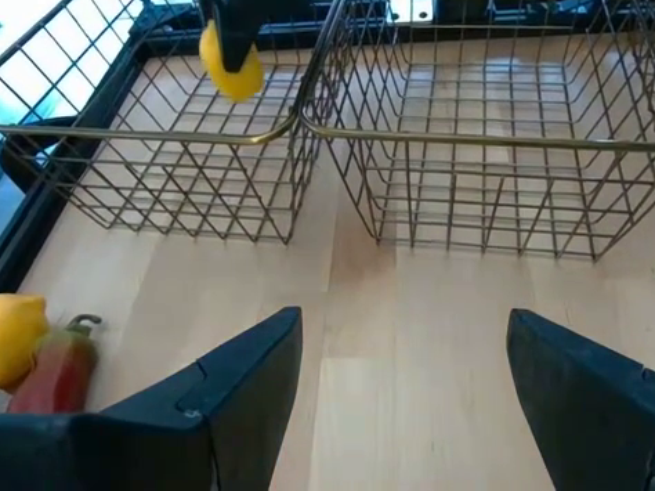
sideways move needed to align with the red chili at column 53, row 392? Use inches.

Something like 7.5 inches left.

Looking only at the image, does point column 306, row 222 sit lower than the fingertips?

No.

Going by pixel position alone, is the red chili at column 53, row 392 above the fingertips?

No.

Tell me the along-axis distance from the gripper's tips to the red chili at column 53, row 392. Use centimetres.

About 11.3 centimetres, forward only.

